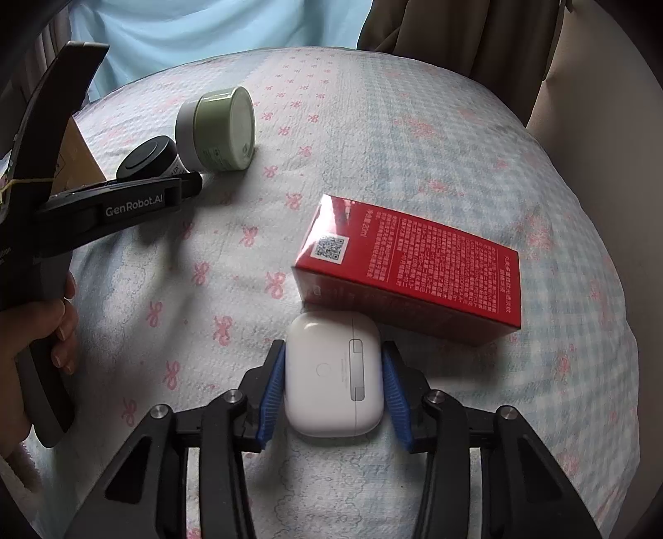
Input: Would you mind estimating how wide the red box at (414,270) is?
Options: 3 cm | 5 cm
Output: 5 cm
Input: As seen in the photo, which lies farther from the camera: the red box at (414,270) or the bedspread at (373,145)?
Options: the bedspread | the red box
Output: the bedspread
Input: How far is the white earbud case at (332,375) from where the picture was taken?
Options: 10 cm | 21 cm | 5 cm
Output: 10 cm
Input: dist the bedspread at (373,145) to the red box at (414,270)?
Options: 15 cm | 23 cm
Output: 15 cm
